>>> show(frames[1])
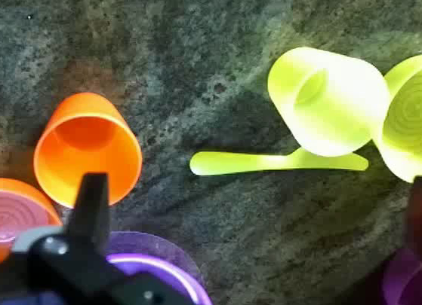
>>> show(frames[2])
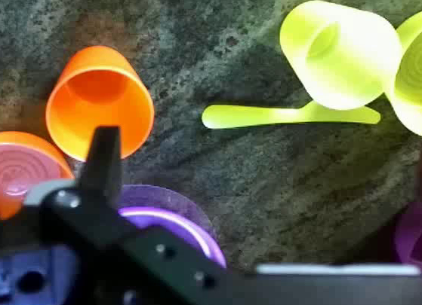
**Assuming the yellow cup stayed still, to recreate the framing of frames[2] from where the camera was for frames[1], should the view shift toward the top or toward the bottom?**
toward the bottom

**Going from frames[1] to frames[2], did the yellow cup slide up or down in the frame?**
up

